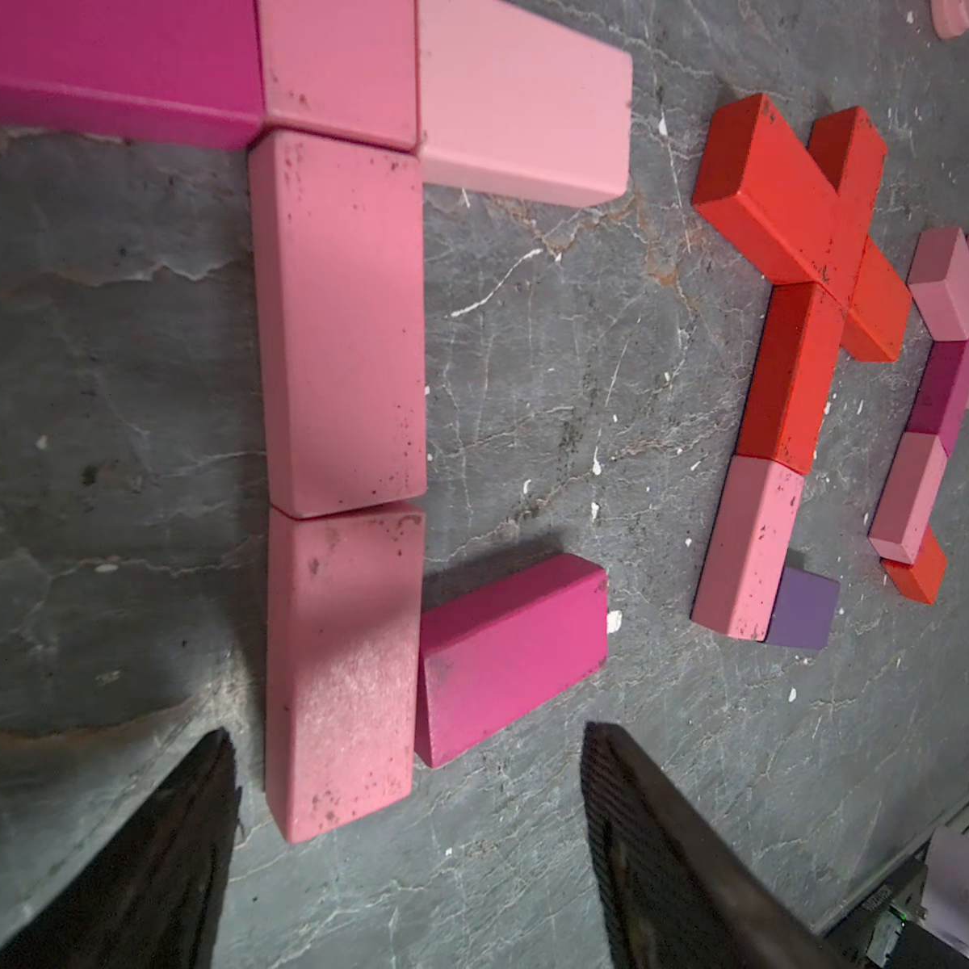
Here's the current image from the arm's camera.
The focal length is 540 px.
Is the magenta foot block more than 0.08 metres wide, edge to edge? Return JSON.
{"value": false}
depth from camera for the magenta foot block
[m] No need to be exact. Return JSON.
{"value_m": 0.13}
